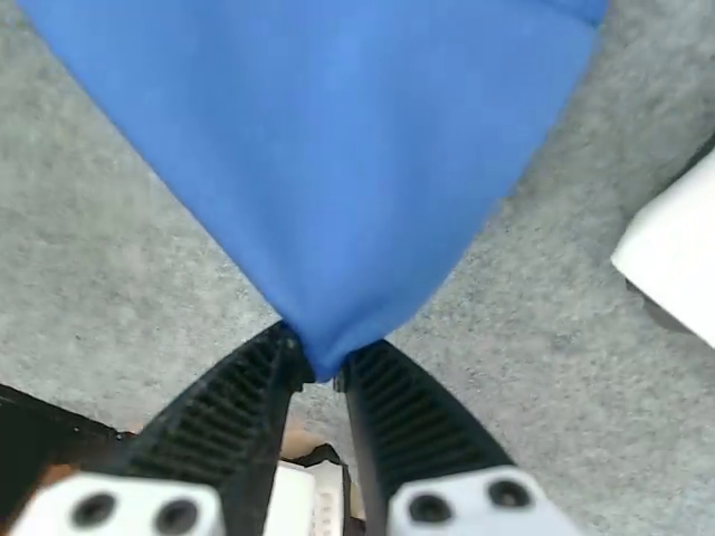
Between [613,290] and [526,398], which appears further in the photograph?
[526,398]

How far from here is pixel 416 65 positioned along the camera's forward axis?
13.9 cm

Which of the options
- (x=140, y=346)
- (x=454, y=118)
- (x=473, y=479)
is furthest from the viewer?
(x=140, y=346)

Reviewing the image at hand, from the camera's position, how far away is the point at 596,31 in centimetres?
14.1

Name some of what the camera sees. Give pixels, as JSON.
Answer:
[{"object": "blue shirt", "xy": [324, 168]}]

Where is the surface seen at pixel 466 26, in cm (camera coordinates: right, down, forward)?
(3.0, -6.2, 13.4)

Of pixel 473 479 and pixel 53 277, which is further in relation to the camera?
pixel 53 277

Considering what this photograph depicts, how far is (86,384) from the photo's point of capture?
238 millimetres

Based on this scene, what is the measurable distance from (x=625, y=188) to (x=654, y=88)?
32 millimetres

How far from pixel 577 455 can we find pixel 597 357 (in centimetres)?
6.3

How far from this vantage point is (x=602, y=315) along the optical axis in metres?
0.197

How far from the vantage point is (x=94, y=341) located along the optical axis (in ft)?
0.731

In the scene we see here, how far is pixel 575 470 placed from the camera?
249mm

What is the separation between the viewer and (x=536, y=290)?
7.58 inches

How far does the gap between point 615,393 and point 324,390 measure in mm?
126

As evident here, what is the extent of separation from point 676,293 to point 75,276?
0.210 meters

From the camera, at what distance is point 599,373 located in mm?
214

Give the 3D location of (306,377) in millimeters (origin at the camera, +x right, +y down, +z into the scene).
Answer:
(-11, 29, 127)
